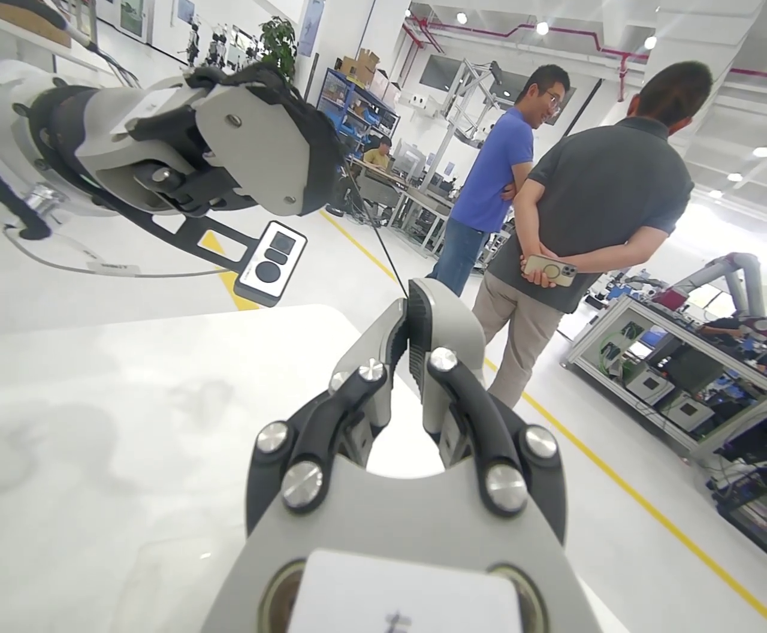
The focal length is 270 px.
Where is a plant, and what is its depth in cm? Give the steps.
Pixel: (278, 36)
Edges: (263, 50), (296, 47)
Apparent size = √((296 - 263)² + (50 - 47)²) = 33 px
True size ≈ 53.1 cm
Distance = focal length · true size / apparent size = 270 · 53.1 / 33 = 434.5 cm
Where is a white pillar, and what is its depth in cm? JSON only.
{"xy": [350, 25], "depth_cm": 420.9}
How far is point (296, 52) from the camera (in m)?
4.401
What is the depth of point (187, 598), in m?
0.202
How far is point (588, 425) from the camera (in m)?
2.119
